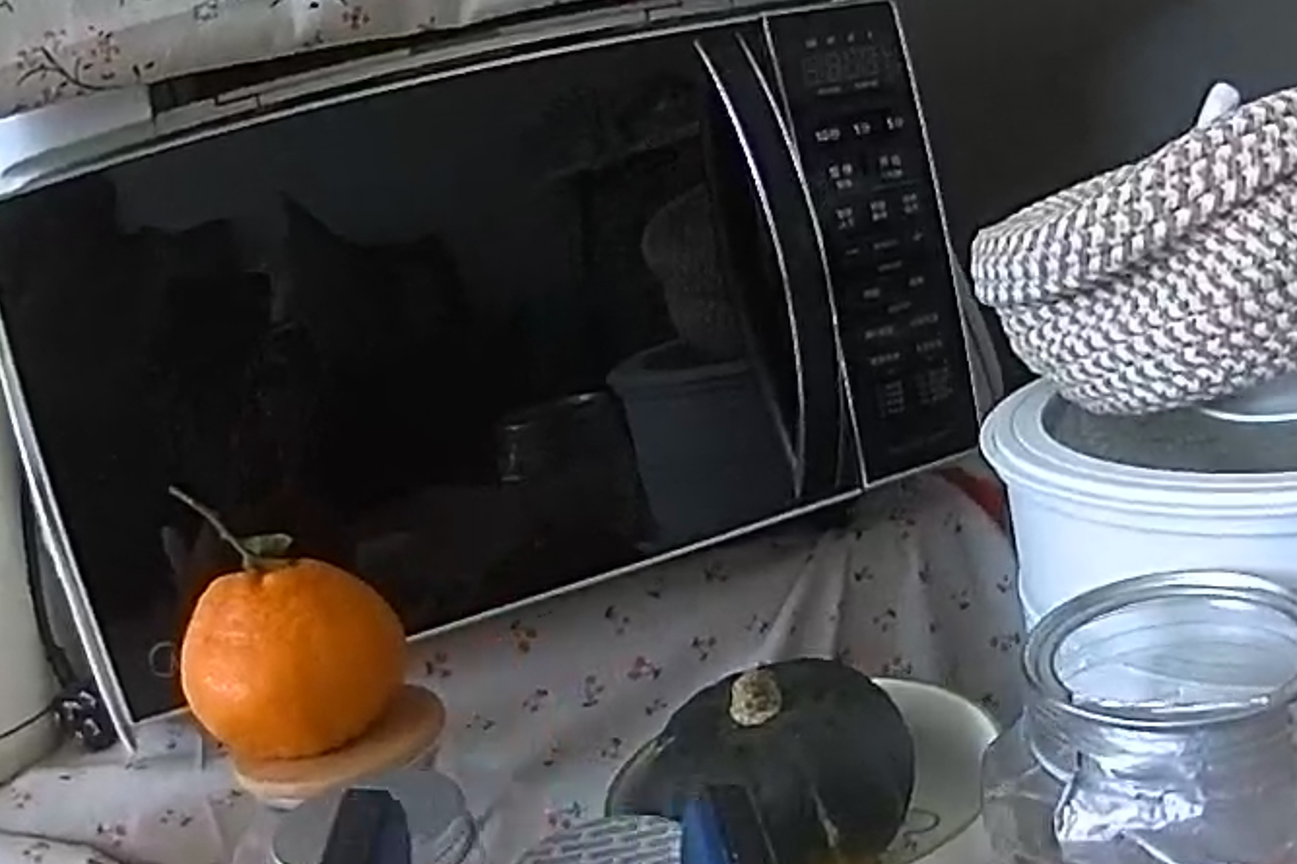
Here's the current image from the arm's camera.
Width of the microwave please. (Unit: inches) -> 10.0
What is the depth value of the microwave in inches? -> 20.8
